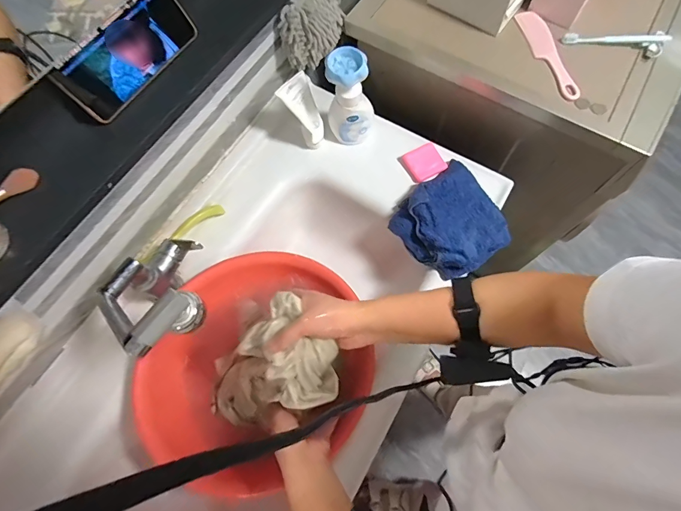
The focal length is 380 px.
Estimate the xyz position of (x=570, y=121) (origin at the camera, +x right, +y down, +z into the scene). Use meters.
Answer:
(0.393, -0.229, 0.612)

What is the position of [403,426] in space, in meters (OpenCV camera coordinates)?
(0.232, 0.607, 1.378)

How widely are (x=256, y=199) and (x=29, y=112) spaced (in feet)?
1.276

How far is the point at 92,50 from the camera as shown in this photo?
41.9 centimetres

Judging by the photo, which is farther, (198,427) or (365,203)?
(365,203)

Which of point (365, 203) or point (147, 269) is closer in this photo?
point (147, 269)

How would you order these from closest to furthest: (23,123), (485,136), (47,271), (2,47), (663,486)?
1. (663,486)
2. (23,123)
3. (47,271)
4. (2,47)
5. (485,136)

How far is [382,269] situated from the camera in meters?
0.823

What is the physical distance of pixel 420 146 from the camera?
756 millimetres

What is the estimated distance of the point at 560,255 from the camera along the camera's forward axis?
1498 millimetres

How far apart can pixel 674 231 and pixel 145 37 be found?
184.8 centimetres

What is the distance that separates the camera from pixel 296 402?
1.566 feet

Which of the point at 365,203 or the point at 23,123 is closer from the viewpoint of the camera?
the point at 23,123

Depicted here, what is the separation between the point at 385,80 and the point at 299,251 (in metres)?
0.401

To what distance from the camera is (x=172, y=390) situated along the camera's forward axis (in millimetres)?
657

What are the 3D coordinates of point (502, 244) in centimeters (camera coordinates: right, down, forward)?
(28.4, -1.9, 64.8)

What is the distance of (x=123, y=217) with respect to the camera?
630 mm

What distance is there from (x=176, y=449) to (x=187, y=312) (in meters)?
0.286

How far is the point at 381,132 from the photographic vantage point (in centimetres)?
76.7

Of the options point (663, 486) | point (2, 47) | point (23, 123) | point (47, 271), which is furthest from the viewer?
point (2, 47)

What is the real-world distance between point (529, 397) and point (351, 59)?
0.551 metres

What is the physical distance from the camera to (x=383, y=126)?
2.507ft

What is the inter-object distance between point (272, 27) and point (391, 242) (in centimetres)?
46.8
